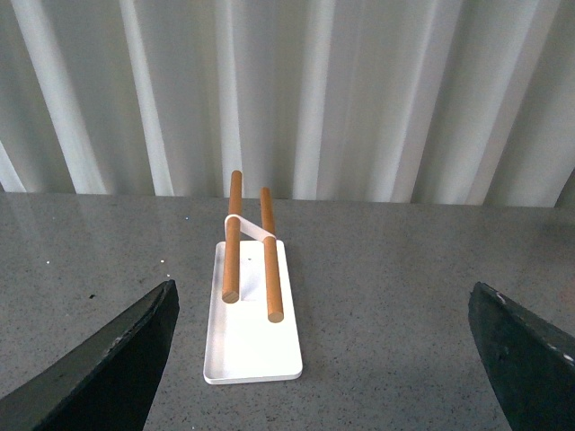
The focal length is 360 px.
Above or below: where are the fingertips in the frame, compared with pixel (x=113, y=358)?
Above.
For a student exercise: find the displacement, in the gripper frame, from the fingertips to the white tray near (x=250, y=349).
5.0 cm to the left, 26.1 cm down and 20.2 cm forward.
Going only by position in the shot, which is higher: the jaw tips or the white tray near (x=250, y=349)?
The jaw tips.
